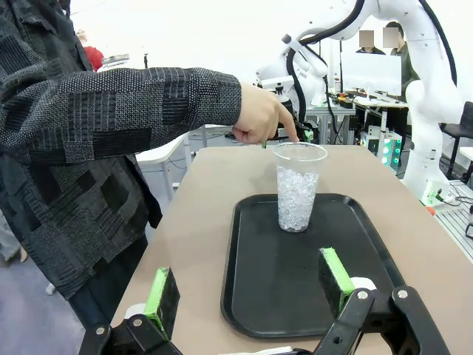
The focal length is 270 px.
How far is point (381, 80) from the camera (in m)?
2.000
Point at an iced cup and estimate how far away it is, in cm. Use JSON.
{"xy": [299, 160], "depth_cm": 39.6}
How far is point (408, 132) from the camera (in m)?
2.576
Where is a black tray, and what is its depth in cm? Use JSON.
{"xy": [273, 299], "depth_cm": 34.3}
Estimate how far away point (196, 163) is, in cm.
79.2
